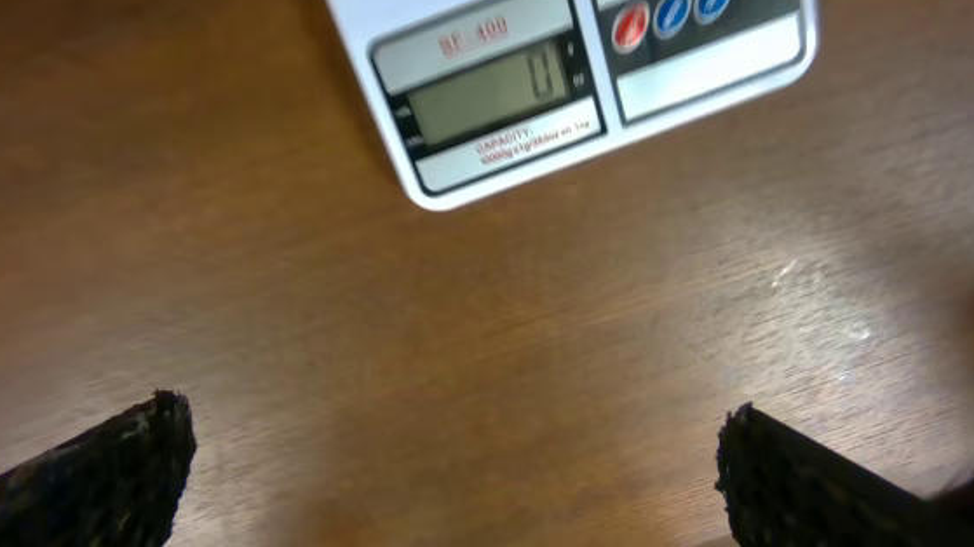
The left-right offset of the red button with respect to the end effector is 56 mm to the right.
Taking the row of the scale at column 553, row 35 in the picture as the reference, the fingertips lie below it.
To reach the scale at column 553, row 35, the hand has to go right.
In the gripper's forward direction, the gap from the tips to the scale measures 125 mm.
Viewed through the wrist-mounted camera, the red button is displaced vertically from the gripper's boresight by 54 mm up.
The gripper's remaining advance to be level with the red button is 128 mm.
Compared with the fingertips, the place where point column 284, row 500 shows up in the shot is lower.
